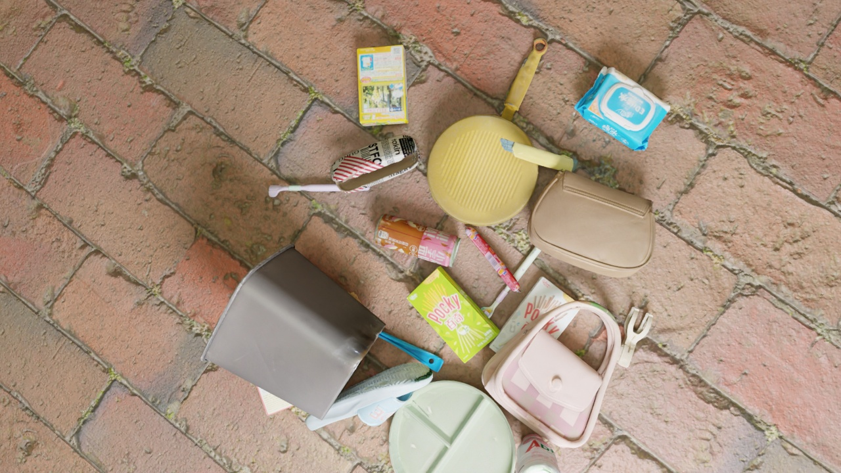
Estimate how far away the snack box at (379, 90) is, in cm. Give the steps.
Edges: (379, 46), (382, 125)
True size ~ 14.4 cm
Size in the image = sqrt((382 - 379)**2 + (125 - 46)**2) = 79 px
Focal length ~ 600 px
Distance = focal length * true size / size in the image = 600 * 14.4 / 79 = 109.4 cm
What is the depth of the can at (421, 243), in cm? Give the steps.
Edges: (375, 227), (456, 252)
True size ~ 15.0 cm
Size in the image = sqrt((456 - 375)**2 + (252 - 227)**2) = 85 px
Distance = focal length * true size / size in the image = 600 * 15.0 / 85 = 105.9 cm
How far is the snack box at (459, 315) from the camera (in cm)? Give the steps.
Edges: (423, 281), (482, 348)
True size ~ 15.9 cm
Size in the image = sqrt((482 - 423)**2 + (348 - 281)**2) = 89 px
Distance = focal length * true size / size in the image = 600 * 15.9 / 89 = 107.2 cm
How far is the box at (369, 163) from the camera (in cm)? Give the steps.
Edges: (331, 180), (416, 143)
True size ~ 16.6 cm
Size in the image = sqrt((416 - 331)**2 + (180 - 143)**2) = 93 px
Distance = focal length * true size / size in the image = 600 * 16.6 / 93 = 107.1 cm
